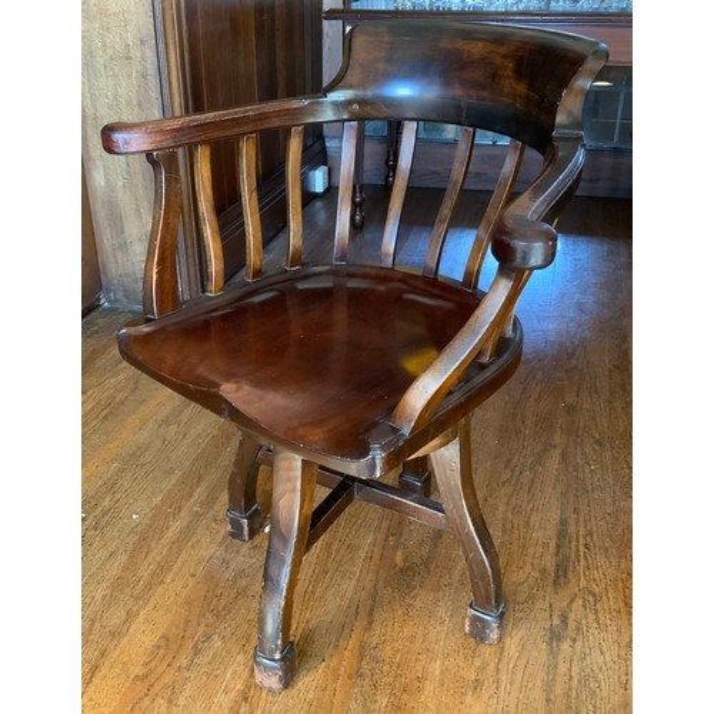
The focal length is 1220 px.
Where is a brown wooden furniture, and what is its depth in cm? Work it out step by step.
Pixel: (366, 317)
Endpoints: (257, 677), (457, 26)
Span in the image = √((457 - 257)² + (677 - 26)²) = 681 px
Real span ≈ 83.4 cm
Distance from the camera = focal length · real span / span in the image = 1220 · 83.4 / 681 = 149.4 cm
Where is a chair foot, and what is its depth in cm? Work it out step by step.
Pixel: (274, 669)
Endpoints: (256, 681), (294, 656)
Span in the image = √((294 - 256)² + (681 - 656)²) = 45 px
Real span ≈ 5.8 cm
Distance from the camera = focal length · real span / span in the image = 1220 · 5.8 / 45 = 157.2 cm
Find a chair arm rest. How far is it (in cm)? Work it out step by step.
Pixel: (216, 123)
Endpoints: (102, 143), (342, 106)
Span in the image = √((342 - 102)² + (143 - 106)²) = 243 px
Real span ≈ 29.3 cm
Distance from the camera = focal length · real span / span in the image = 1220 · 29.3 / 243 = 147.1 cm
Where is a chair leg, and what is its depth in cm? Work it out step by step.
Pixel: (282, 566)
Endpoints: (270, 689), (293, 454)
Span in the image = √((293 - 270)² + (689 - 454)²) = 236 px
Real span ≈ 28.3 cm
Distance from the camera = focal length · real span / span in the image = 1220 · 28.3 / 236 = 146.3 cm
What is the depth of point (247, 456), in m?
1.71
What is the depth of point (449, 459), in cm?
150.3
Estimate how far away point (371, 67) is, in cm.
165.7
